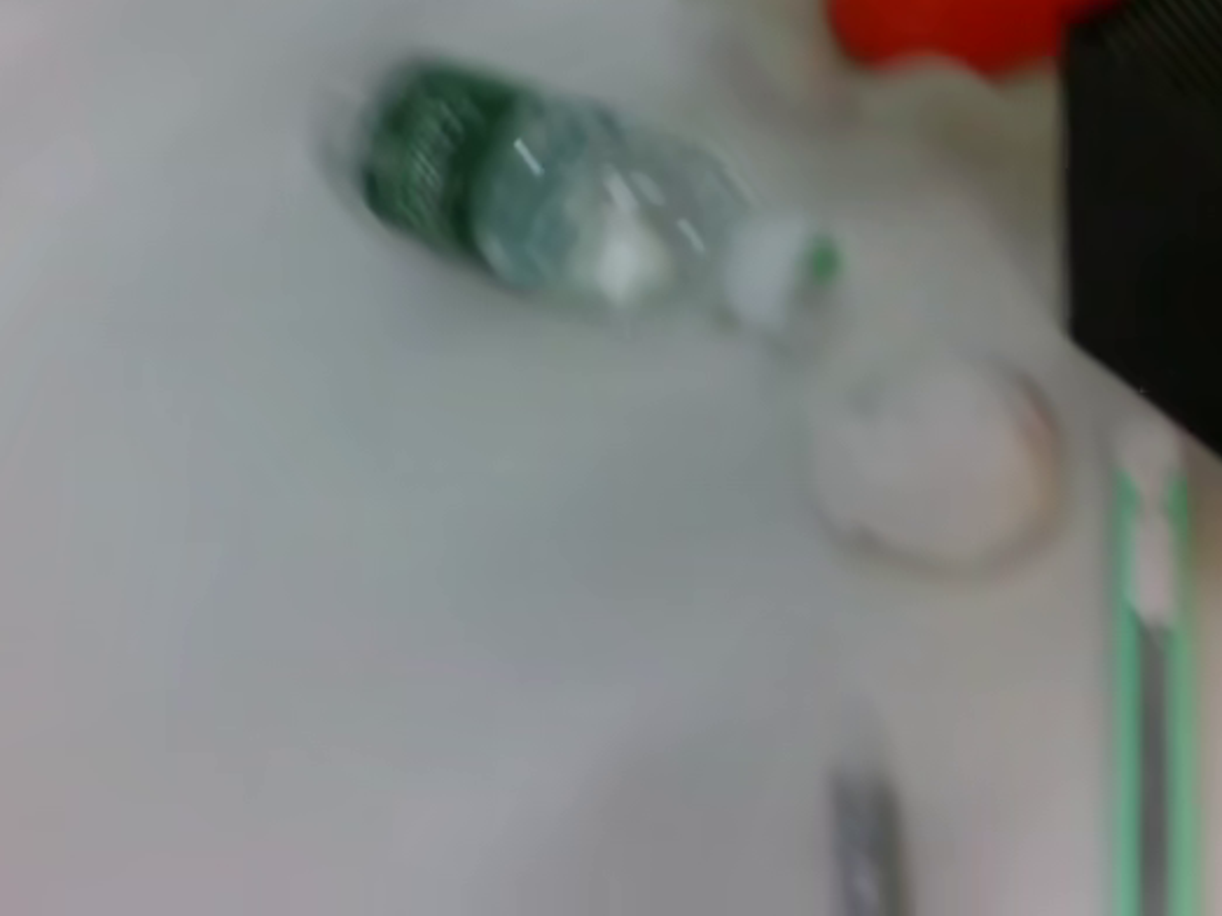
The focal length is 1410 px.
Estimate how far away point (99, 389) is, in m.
0.483
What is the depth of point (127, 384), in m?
0.480
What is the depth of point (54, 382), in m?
0.492
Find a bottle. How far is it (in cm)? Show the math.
Position in the image: (585, 209)
Endpoints: (553, 298), (629, 122)
Size in the image = √((629 - 553)² + (298 - 122)²) = 192 px
Real size ≈ 5.7 cm
Depth = focal length × real size / size in the image = 1410 × 5.7 / 192 = 41.9 cm
